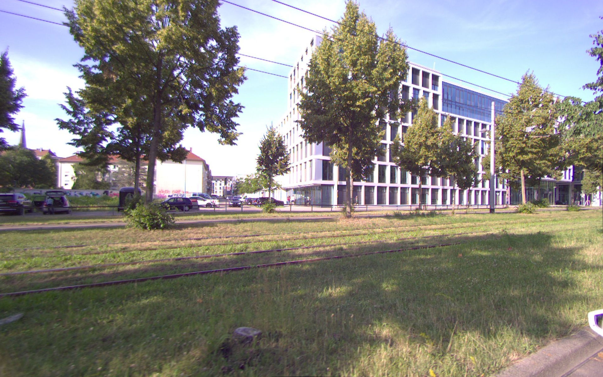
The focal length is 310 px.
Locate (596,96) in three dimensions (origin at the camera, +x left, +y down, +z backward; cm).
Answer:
(-772, -238, -816)

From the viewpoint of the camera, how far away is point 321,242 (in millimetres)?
9113

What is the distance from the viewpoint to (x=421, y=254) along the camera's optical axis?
728cm

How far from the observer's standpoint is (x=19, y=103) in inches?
726

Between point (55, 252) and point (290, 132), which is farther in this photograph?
point (290, 132)

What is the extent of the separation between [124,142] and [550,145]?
34.8 metres

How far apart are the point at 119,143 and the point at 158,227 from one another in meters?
12.9

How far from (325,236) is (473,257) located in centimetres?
474

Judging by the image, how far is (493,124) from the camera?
28.8 meters

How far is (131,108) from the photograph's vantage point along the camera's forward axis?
1346 cm

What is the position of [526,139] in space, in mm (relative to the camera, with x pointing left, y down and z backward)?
(-18149, -4049, -25234)

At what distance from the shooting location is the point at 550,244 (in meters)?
8.44

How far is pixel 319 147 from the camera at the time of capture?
44.7 meters

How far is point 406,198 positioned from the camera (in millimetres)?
54253

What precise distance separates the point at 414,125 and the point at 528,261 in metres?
31.3

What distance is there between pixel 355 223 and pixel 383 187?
38342 mm

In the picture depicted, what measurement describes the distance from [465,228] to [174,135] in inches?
725

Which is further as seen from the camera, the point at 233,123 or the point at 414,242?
the point at 233,123

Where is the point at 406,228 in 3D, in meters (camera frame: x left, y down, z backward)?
(-4.31, 1.52, -12.94)

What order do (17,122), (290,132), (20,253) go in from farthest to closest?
(290,132), (17,122), (20,253)

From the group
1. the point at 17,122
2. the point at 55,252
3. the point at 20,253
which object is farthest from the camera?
the point at 17,122

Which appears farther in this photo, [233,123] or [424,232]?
[233,123]

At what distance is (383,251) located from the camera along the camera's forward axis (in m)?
7.48
